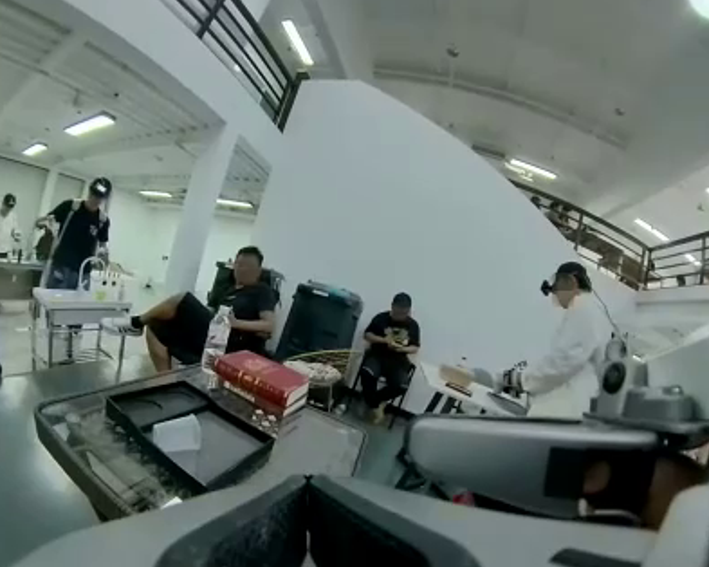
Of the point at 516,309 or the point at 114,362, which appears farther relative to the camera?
the point at 516,309

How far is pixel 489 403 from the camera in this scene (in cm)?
139.1

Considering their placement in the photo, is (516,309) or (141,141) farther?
(141,141)

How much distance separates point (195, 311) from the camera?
1324mm

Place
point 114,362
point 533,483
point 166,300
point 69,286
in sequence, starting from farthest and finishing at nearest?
point 114,362, point 69,286, point 166,300, point 533,483

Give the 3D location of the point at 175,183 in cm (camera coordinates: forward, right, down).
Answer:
(400.2, -289.3, -184.2)

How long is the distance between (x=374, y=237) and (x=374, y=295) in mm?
597

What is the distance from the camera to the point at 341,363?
6.343ft

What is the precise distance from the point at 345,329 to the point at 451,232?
152.1cm

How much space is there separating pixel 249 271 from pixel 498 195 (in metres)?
2.560

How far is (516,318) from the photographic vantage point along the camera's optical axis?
261.0 centimetres

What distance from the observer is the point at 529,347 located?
2.552m

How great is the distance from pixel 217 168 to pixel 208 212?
0.438m

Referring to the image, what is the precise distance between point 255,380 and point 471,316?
245.1 centimetres

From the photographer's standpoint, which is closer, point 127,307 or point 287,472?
point 287,472

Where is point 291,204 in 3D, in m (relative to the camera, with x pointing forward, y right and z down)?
(3.097, -0.695, -0.916)

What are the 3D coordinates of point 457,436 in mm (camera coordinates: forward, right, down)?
(101, 45, 61)

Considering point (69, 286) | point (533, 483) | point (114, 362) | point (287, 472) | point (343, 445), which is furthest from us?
point (114, 362)

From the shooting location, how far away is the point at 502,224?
2758 millimetres

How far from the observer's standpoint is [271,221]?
3.107m

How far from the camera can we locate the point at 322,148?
314.8cm

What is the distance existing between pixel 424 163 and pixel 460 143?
47.6cm

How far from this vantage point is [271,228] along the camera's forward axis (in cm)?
309.1
